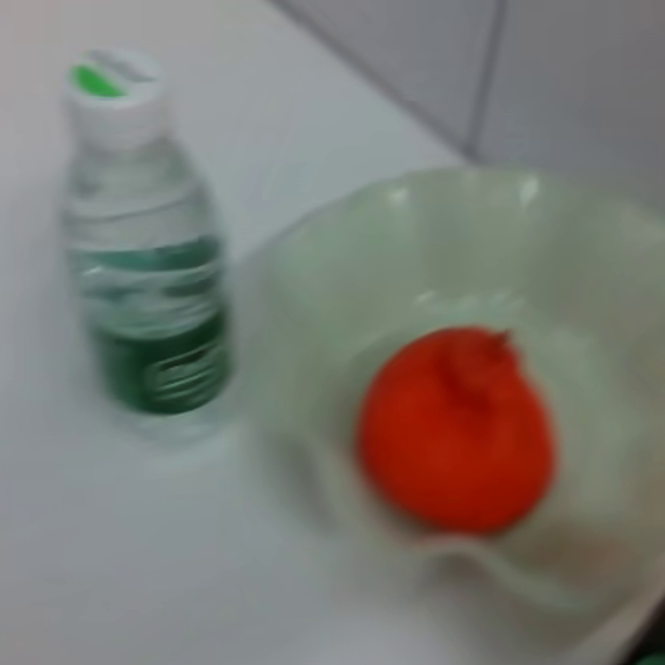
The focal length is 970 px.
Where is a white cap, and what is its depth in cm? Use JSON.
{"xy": [117, 93], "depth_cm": 29.1}
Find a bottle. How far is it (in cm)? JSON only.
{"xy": [138, 226], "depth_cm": 32.8}
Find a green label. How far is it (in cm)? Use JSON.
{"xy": [170, 374], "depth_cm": 38.0}
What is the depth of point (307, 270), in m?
0.434
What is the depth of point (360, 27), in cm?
56.5
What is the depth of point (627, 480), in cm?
41.6
